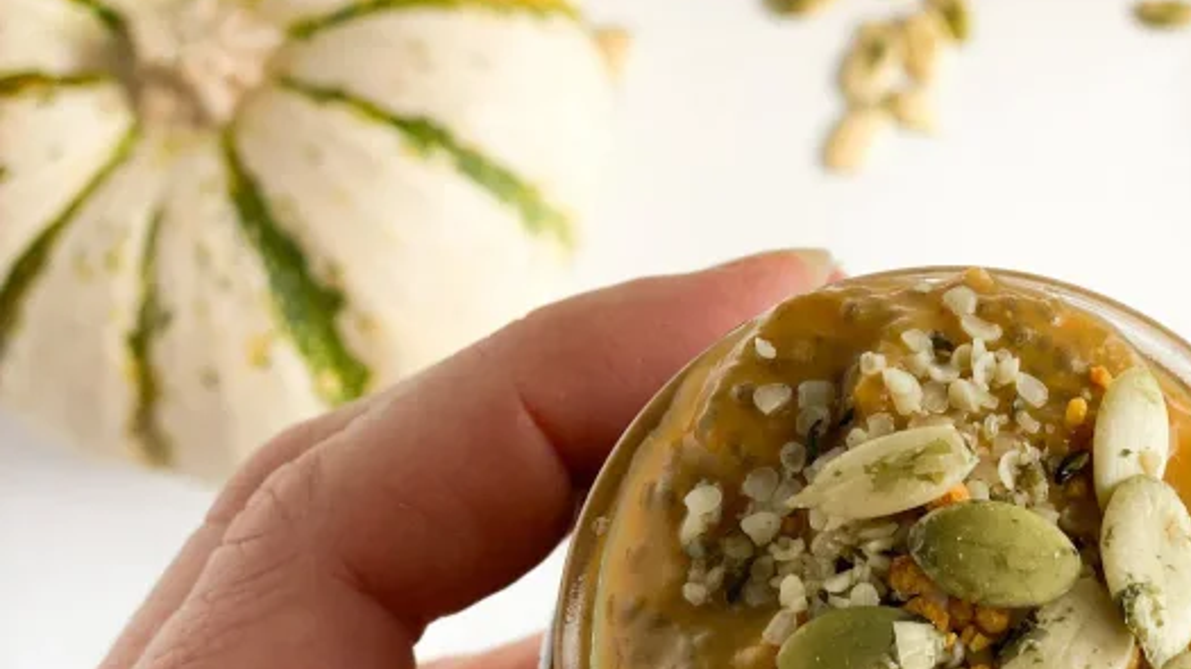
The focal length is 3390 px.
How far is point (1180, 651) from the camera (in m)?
0.258
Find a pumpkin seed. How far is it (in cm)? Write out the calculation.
Pixel: (1153, 565)
Endpoints: (1135, 477), (1169, 661)
Apparent span = √((1169 − 1135)² + (661 − 477)²) = 187 px
True span ≈ 1.4 cm
Depth = focal length × true span ÷ apparent span = 3390 × 1.4 ÷ 187 = 25.4 cm
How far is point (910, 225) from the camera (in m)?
0.427
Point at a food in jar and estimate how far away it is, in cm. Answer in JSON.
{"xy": [938, 665], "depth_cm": 25.8}
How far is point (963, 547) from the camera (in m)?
0.255
